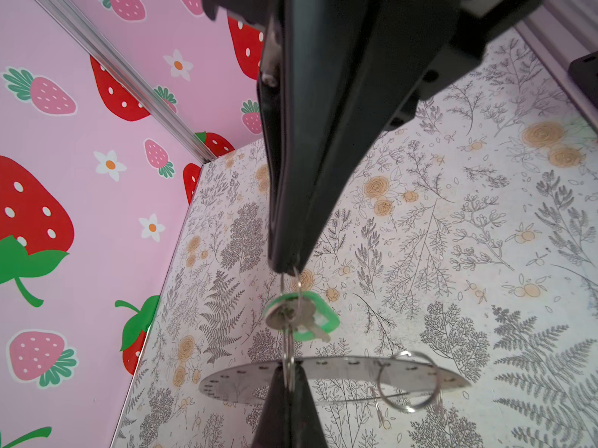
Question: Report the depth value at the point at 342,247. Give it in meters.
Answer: 0.379 m, roughly.

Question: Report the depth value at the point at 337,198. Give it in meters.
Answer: 0.074 m, roughly.

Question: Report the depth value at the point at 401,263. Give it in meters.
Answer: 0.328 m, roughly.

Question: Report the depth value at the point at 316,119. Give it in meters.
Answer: 0.066 m, roughly.

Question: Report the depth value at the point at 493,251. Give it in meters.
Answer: 0.287 m, roughly.

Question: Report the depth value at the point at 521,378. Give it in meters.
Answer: 0.227 m, roughly.

